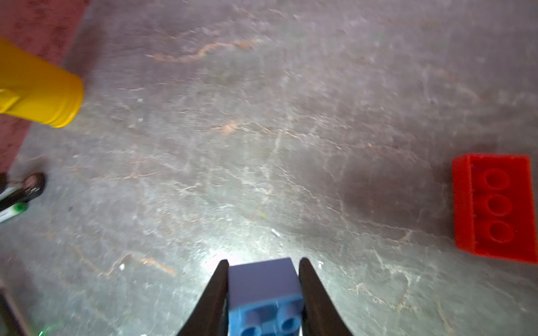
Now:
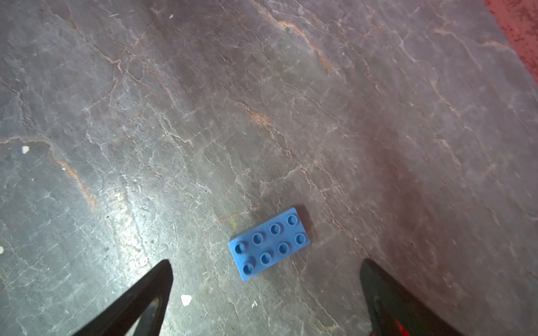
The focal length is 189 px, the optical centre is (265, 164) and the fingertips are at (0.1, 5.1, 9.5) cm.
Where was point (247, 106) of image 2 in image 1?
[216, 126]
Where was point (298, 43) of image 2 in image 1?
[219, 52]
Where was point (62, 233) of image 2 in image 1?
[167, 303]
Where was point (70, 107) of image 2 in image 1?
[127, 223]
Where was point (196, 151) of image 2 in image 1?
[206, 186]
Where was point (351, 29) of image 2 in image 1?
[247, 1]
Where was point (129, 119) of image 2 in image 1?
[158, 202]
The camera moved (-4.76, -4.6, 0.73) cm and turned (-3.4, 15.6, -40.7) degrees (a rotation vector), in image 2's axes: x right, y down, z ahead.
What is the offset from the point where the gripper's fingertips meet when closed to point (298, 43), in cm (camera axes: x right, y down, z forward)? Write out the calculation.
Match in image 1: (219, 52)
Lens distortion: small, but non-square pixels can throw off triangulation
Estimated depth ≈ 21.4 cm
Right of the camera ≈ 3.7 cm
Down from the camera ≈ -12.8 cm
Offset = (right, down, depth) − fingertips = (3.7, -12.8, 21.4) − (0.1, 5.1, 9.5) = (3.6, -17.9, 11.9) cm
Between the fingers? no
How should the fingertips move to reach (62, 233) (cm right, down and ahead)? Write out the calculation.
Match in image 1: (167, 303)
Lens distortion: small, but non-square pixels can throw off triangulation
Estimated depth ≈ 16.1 cm
Right of the camera ≈ -17.4 cm
Down from the camera ≈ 5.5 cm
Offset = (right, down, depth) − fingertips = (-17.4, 5.5, 16.1) − (0.1, 5.1, 9.5) = (-17.5, 0.4, 6.6) cm
Between the fingers? no
